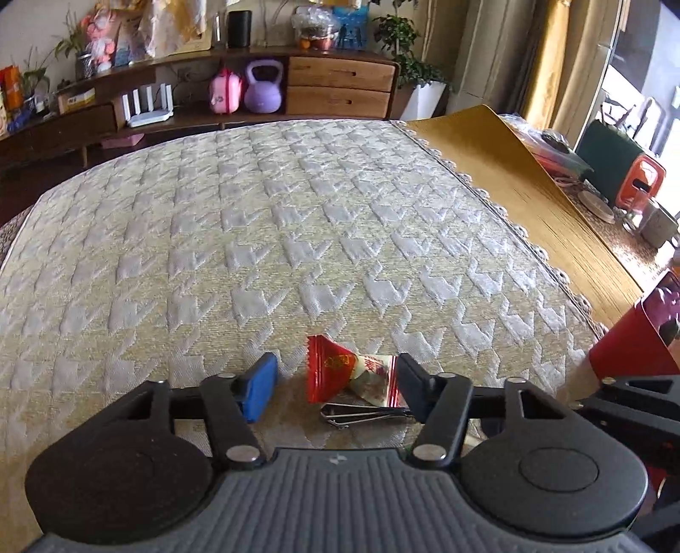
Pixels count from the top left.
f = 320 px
Between the spot at pixel (135, 295) and the red candy packet at (336, 370), how far is it (metres)? Tell me briefly.
I get 0.145 m.
Tell me the distance from the viewpoint to the red candy packet at (336, 370). (in metres) Tell me briefly.
I'd estimate 0.146 m.
Which is closest to the camera between the spot at pixel (259, 297) and the spot at pixel (492, 231)? Tell me briefly.
Looks like the spot at pixel (259, 297).
Are the camera and the spot at pixel (249, 269) separated by more than 0.093 m?
yep
Which one is farther, camera-wise: the spot at pixel (363, 339) or the spot at pixel (434, 468)? Tell me briefly.
It would be the spot at pixel (363, 339).
